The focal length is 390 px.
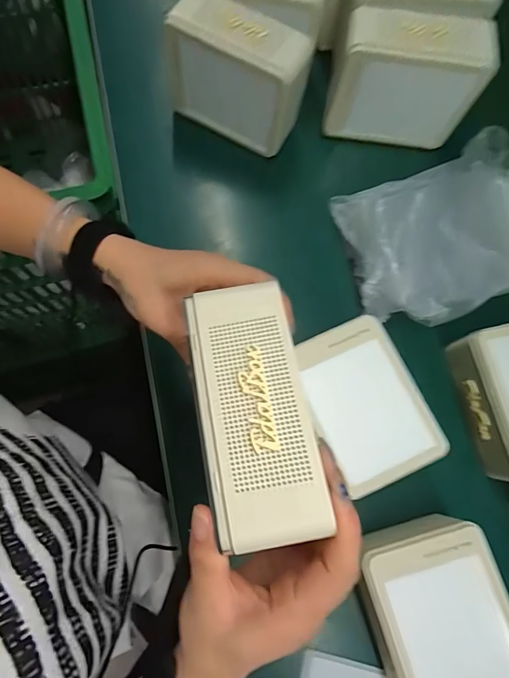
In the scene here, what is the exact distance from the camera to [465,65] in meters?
0.39

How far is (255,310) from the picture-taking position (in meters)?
0.21

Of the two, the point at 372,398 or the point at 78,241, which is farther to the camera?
the point at 372,398

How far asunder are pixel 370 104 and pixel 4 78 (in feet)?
2.14

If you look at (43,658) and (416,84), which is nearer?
(43,658)

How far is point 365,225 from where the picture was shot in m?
0.40

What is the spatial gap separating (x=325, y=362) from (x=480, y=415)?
159 mm

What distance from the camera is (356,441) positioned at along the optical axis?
0.34 meters

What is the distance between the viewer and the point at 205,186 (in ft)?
1.74

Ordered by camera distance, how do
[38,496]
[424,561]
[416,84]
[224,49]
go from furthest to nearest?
[416,84], [224,49], [424,561], [38,496]

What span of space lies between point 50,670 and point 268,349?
200 mm

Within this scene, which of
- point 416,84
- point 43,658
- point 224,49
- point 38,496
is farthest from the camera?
point 416,84

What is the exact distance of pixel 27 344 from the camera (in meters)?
0.67

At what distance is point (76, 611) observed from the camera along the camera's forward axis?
220 millimetres

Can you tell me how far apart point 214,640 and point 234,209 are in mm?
493

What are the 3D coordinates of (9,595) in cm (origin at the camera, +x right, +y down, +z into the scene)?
(-13.2, 13.9, 18.9)

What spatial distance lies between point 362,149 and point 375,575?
0.45 m

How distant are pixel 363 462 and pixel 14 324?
1.868ft

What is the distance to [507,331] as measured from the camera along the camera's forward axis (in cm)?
37.8

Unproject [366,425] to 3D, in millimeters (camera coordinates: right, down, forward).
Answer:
(96, 78, 348)

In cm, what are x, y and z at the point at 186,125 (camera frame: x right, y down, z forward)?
(-8.5, -25.4, 47.5)

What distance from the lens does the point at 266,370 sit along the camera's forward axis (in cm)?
20.2
